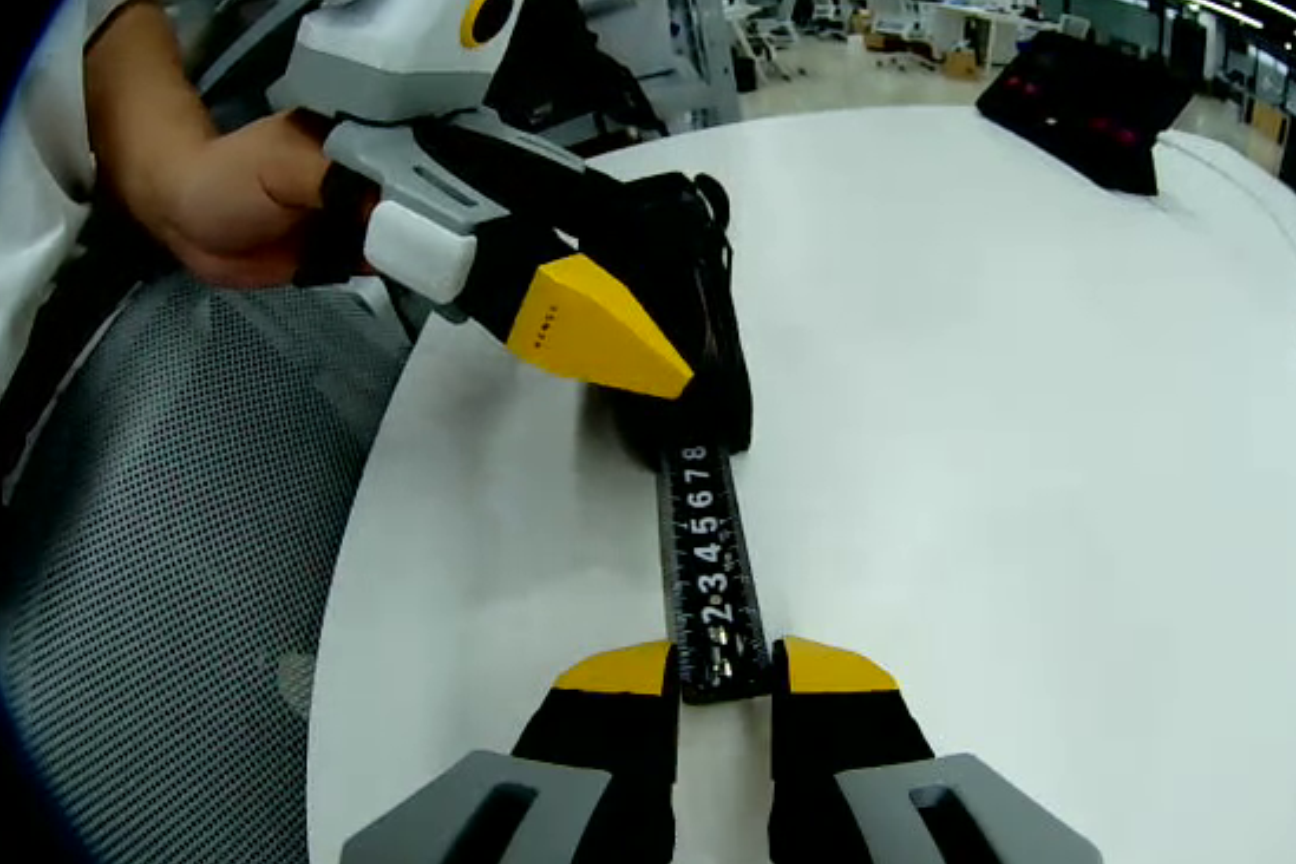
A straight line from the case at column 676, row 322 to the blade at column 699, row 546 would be 0.068 metres long.
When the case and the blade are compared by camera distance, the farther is the case.
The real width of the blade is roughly 0.023 metres.
